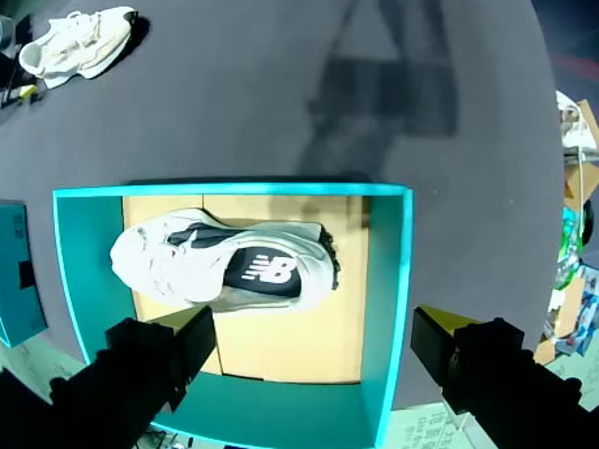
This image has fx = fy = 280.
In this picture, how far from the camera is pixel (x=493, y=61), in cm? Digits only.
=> 28.9
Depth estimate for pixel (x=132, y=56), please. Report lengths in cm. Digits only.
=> 33.0
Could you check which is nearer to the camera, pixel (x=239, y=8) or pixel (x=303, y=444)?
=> pixel (x=303, y=444)
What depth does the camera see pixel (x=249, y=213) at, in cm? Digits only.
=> 34.3
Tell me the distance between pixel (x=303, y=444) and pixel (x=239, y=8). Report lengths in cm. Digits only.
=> 58.8
